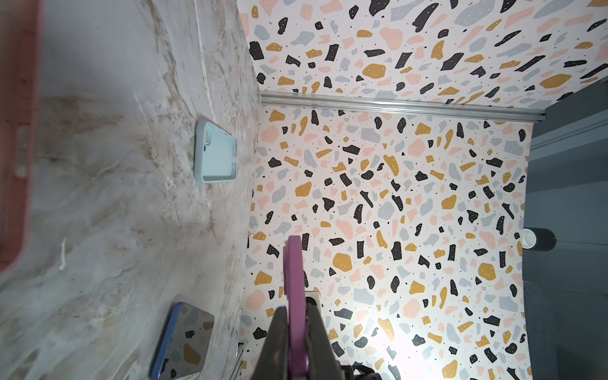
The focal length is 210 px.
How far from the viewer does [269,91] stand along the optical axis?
68.6cm

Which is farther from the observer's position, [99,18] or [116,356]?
[116,356]

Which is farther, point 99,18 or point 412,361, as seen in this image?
point 412,361

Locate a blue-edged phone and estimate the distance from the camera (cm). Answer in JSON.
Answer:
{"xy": [184, 342], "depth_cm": 25.2}

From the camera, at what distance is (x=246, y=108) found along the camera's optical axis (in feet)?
1.63

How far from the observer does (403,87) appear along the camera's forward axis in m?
0.64

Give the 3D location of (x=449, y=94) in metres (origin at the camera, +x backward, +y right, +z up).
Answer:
(-0.660, 0.464, 0.303)

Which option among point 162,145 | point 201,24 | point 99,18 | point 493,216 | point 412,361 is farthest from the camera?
point 493,216

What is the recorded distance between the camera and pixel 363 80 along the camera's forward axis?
0.62 metres

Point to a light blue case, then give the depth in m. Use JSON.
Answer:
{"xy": [215, 154], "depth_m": 0.330}

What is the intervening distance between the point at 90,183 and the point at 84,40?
0.267ft

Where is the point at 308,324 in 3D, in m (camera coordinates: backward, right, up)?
(-0.082, 0.004, -0.045)

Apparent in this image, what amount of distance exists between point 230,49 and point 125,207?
31.9 cm

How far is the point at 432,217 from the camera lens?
2.364 feet

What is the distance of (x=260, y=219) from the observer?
26.81 inches

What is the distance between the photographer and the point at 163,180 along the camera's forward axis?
0.21 meters

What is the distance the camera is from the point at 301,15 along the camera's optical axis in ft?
1.46

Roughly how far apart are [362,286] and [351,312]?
8.2cm

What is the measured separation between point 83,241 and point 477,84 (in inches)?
34.14
